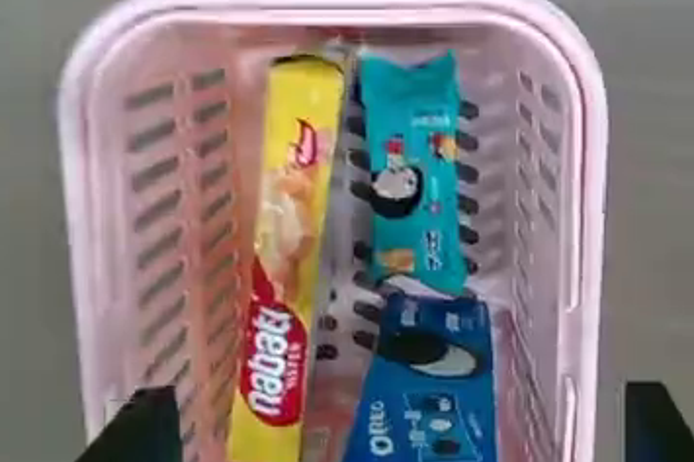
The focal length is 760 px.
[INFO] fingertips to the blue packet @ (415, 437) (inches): 6
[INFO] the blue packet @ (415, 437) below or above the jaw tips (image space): below
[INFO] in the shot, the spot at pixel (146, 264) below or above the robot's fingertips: above
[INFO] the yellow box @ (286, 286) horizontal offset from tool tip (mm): left by 66
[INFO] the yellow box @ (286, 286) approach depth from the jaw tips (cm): 18
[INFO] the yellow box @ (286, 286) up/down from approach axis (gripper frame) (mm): down by 41
